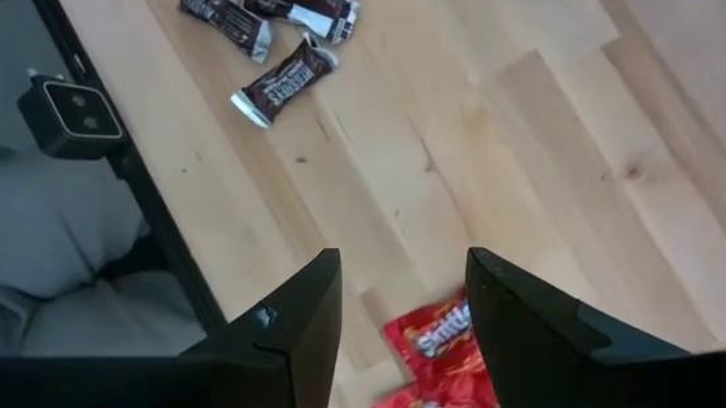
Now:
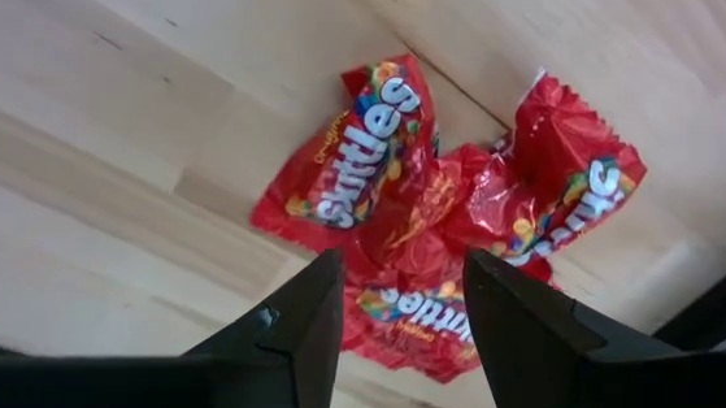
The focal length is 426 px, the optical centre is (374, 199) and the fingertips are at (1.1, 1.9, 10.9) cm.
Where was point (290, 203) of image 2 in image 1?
[407, 329]
